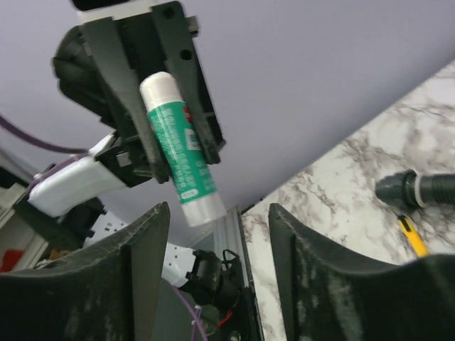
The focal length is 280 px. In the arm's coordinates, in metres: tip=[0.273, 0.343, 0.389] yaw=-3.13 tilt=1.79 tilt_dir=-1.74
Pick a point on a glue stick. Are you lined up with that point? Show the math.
Glue stick: pixel (169, 117)
Where the gripper would land, going straight down: (218, 209)
Offset right in the picture ≈ 0.012 m, ignoring height (the point only appears left of the landing spot because of the viewpoint)
Offset up in the picture ≈ 0.010 m
Picture right, in the arm's axes = (cos(yaw), sin(yaw)) = (cos(-3.13), sin(-3.13)) = (-1.000, -0.012)
Picture up, in the arm's axes = (-sin(yaw), cos(yaw)) = (0.012, -1.000)
Move = offset right × picture right + offset up × picture up = 0.012 × (-1.000, -0.012) + 0.010 × (0.012, -1.000) = (-0.012, -0.010) m
New position = tip + move = (0.273, 0.343) + (-0.012, -0.010) = (0.261, 0.333) m
Length of the move = √((-0.012)² + (-0.010)²) = 0.016 m
Lined up (within 0.02 m)? 0.016 < 0.02, so yes
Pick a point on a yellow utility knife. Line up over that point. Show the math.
Yellow utility knife: pixel (408, 229)
Where the gripper would land, going straight down: (218, 209)
Offset right in the picture ≈ 0.088 m
Offset up in the picture ≈ 0.207 m, ignoring height (the point only appears below the landing spot because of the viewpoint)
Picture right, in the arm's axes = (cos(yaw), sin(yaw)) = (cos(-3.13), sin(-3.13)) = (-1.000, -0.012)
Picture up, in the arm's axes = (-sin(yaw), cos(yaw)) = (0.012, -1.000)
Move = offset right × picture right + offset up × picture up = 0.088 × (-1.000, -0.012) + 0.207 × (0.012, -1.000) = (-0.086, -0.208) m
New position = tip + move = (0.273, 0.343) + (-0.086, -0.208) = (0.187, 0.135) m
Length of the move = √((-0.086)² + (-0.208)²) = 0.225 m
Lined up before moving (within 0.02 m)? 0.225 ≥ 0.02, so no
